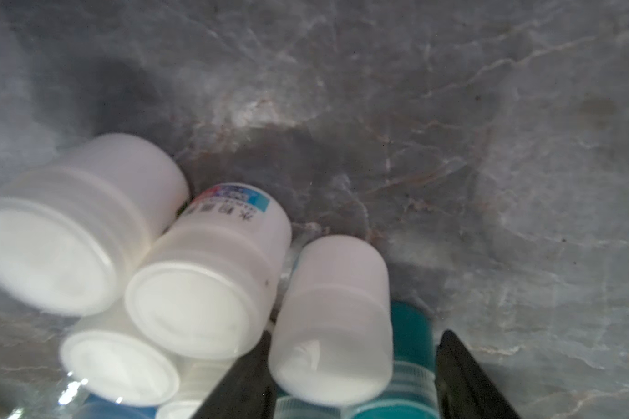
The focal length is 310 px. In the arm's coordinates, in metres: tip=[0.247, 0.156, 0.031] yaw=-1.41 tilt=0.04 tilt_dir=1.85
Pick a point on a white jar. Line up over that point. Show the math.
White jar: at (58, 236)
Spot straight below the gripper: (353, 353)
Offset right in the image ≈ -0.065 m
Offset up in the image ≈ 0.046 m
Image right, in the arm's axes = (cos(yaw), sin(yaw)) = (cos(-1.41), sin(-1.41)) = (0.160, -0.987)
Image up, in the arm's axes = (-sin(yaw), cos(yaw)) = (0.987, 0.160)
Move = offset right · image right + offset up · image up = -0.065 · (0.160, -0.987) + 0.046 · (0.987, 0.160) = (0.035, 0.072) m
Target = tip + move = (0.247, 0.156) + (0.035, 0.072) = (0.282, 0.228) m
Length of the move = √(0.035² + 0.072²) = 0.080 m
Lined up before the move (within 0.02 m)? 0.080 ≥ 0.02, so no
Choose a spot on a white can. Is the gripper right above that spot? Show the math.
White can: at (200, 291)
Spot straight below the gripper: (353, 353)
Offset right in the image ≈ -0.038 m
Offset up in the image ≈ 0.030 m
Image right, in the arm's axes = (cos(yaw), sin(yaw)) = (cos(-1.41), sin(-1.41)) = (0.160, -0.987)
Image up, in the arm's axes = (-sin(yaw), cos(yaw)) = (0.987, 0.160)
Move = offset right · image right + offset up · image up = -0.038 · (0.160, -0.987) + 0.030 · (0.987, 0.160) = (0.024, 0.042) m
Target = tip + move = (0.247, 0.156) + (0.024, 0.042) = (0.271, 0.198) m
Length of the move = √(0.024² + 0.042²) = 0.048 m
Lined up (within 0.02 m)? 0.048 ≥ 0.02, so no
